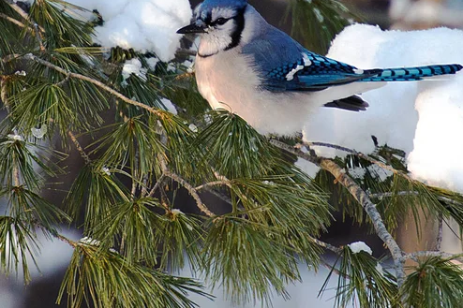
Query: What's the minimum gripper opening that fits around the blue jay? Use mm. Just the number.
Result: 89
Query: Depth of the blue jay from the viewer? Use mm. Just the number.
Result: 924
Query: what length is the blue jay
Use mm. Just the number.
Result: 245
